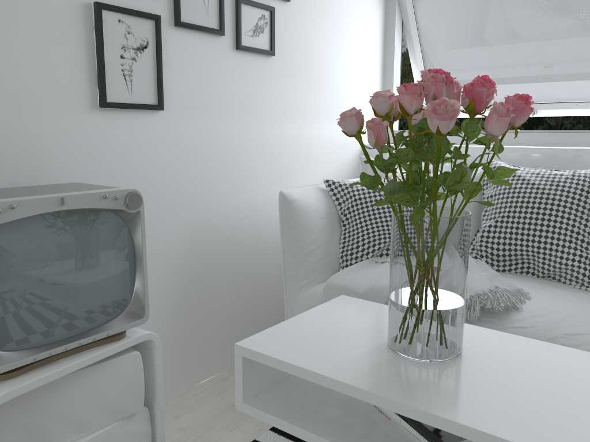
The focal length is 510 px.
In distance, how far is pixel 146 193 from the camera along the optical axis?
1730 mm

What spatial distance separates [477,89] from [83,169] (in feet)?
3.74

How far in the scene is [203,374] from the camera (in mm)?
2037

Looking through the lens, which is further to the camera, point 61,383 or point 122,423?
point 122,423

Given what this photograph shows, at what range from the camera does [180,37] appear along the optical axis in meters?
1.77

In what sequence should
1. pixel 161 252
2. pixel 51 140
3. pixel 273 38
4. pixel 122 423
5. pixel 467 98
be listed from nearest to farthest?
pixel 467 98, pixel 122 423, pixel 51 140, pixel 161 252, pixel 273 38

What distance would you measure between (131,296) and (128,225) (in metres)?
0.18

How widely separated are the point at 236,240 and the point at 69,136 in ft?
2.66

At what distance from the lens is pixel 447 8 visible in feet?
8.98

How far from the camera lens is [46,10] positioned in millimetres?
1409

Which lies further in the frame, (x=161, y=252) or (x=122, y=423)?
(x=161, y=252)

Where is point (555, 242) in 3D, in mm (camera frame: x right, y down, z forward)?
(930, 77, 1826)

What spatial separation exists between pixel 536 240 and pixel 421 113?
0.96 meters

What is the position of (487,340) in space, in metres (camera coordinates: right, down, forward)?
(0.44, 0.28, 1.17)

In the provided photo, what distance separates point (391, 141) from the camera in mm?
2935

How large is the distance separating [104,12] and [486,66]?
2085 mm

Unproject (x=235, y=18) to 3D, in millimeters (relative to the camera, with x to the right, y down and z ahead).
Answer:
(-230, -782, 1967)

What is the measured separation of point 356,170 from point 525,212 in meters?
1.05

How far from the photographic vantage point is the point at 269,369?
1.23 meters

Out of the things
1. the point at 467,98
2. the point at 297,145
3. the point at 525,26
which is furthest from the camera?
the point at 525,26

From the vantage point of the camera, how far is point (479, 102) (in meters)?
1.01

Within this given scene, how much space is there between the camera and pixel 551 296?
5.43 feet

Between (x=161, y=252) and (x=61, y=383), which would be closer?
(x=61, y=383)
